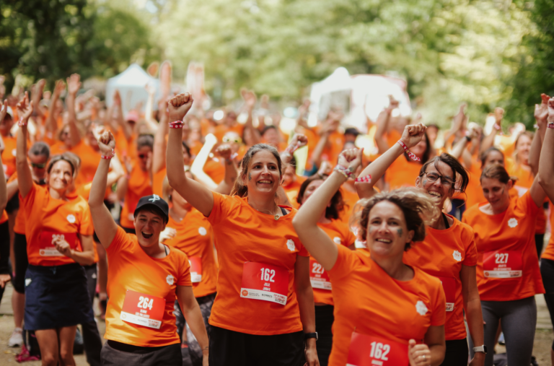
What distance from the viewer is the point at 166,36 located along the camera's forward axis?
136ft

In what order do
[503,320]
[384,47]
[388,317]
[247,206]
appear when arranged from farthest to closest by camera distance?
[384,47] → [503,320] → [247,206] → [388,317]

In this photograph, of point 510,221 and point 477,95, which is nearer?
point 510,221

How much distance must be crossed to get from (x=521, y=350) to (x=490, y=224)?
0.95 m

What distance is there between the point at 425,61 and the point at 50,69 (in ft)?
48.9

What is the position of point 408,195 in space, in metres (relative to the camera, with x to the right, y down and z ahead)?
(0.68, 0.06, 2.92)

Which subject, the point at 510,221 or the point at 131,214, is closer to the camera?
the point at 510,221

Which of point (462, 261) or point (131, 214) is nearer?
point (462, 261)

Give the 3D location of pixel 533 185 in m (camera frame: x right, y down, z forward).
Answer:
(2.00, 0.02, 4.39)

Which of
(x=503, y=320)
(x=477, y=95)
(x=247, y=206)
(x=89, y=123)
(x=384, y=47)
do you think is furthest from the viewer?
(x=384, y=47)

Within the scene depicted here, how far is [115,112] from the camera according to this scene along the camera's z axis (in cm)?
1054

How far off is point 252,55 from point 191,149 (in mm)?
26118

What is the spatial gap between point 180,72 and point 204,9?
10.5m

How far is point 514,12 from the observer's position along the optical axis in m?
13.3

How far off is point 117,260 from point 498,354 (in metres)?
3.71

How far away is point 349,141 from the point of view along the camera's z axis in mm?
9219

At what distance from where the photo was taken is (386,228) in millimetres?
2752

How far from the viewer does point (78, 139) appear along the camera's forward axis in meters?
7.62

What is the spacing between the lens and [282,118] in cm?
1739

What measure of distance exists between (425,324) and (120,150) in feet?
25.2

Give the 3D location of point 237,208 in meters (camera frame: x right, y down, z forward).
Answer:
(-0.24, 0.15, 3.41)

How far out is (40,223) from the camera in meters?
4.77

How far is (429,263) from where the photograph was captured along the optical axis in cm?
339
